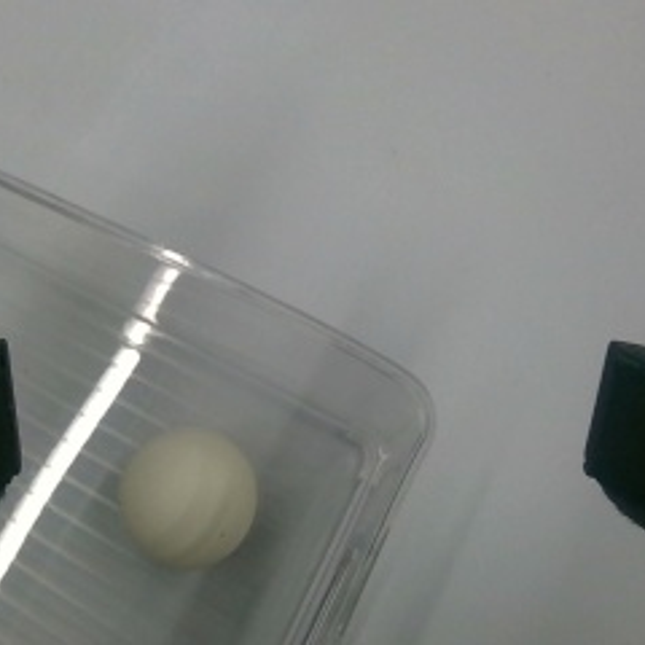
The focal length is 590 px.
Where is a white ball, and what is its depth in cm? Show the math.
Position in the image: (189, 487)
Edge pixels: (119, 498), (256, 498)
Apparent size = 256 - 119 = 137 px
Real size: about 4.5 cm
Depth = focal length * real size / apparent size = 590 * 4.5 / 137 = 19.4 cm
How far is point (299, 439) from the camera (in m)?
0.20
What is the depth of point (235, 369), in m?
0.21
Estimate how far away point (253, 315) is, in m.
0.22
